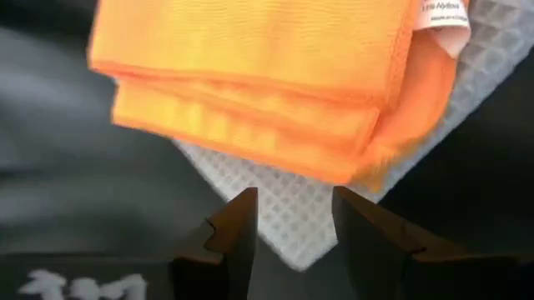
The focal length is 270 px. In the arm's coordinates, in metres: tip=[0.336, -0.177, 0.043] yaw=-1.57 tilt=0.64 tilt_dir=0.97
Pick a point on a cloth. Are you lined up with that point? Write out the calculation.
Cloth: at (295, 224)
Spot straight below the gripper: (323, 186)
Error right in the picture ≈ -0.016 m
Error up in the picture ≈ -0.022 m
Picture right, in the arm's axes = (cos(yaw), sin(yaw)) = (cos(-1.57), sin(-1.57)) = (0.001, -1.000)
Picture up, in the arm's axes = (-sin(yaw), cos(yaw)) = (1.000, 0.001)
Move = error right × picture right + error up × picture up = -0.016 × (0.001, -1.000) + (-0.022) × (1.000, 0.001) = (-0.022, 0.016) m
New position = tip + move = (0.336, -0.177) + (-0.022, 0.016) = (0.314, -0.161) m
Distance to move = √((-0.022)² + 0.016²) = 0.027 m
Lined up (within 0.02 m)? 0.027 ≥ 0.02, so no
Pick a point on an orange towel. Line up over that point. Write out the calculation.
Orange towel: at (301, 84)
Spot straight below the gripper: (323, 186)
Error right in the picture ≈ -0.004 m
Error up in the picture ≈ 0.049 m
Picture right, in the arm's axes = (cos(yaw), sin(yaw)) = (cos(-1.57), sin(-1.57)) = (0.001, -1.000)
Picture up, in the arm's axes = (-sin(yaw), cos(yaw)) = (1.000, 0.001)
Move = error right × picture right + error up × picture up = -0.004 × (0.001, -1.000) + 0.049 × (1.000, 0.001) = (0.049, 0.004) m
New position = tip + move = (0.336, -0.177) + (0.049, 0.004) = (0.385, -0.173) m
Distance to move = √(0.049² + 0.004²) = 0.049 m
Lined up to begin with (within 0.02 m)? 0.049 ≥ 0.02, so no
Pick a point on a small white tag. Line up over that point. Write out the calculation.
Small white tag: at (444, 19)
Spot straight below the gripper: (323, 186)
Error right in the picture ≈ 0.051 m
Error up in the picture ≈ 0.065 m
Picture right, in the arm's axes = (cos(yaw), sin(yaw)) = (cos(-1.57), sin(-1.57)) = (0.001, -1.000)
Picture up, in the arm's axes = (-sin(yaw), cos(yaw)) = (1.000, 0.001)
Move = error right × picture right + error up × picture up = 0.051 × (0.001, -1.000) + 0.065 × (1.000, 0.001) = (0.065, -0.051) m
New position = tip + move = (0.336, -0.177) + (0.065, -0.051) = (0.401, -0.228) m
Distance to move = √(0.065² + (-0.051)²) = 0.083 m
Lined up to begin with (within 0.02 m)? 0.083 ≥ 0.02, so no
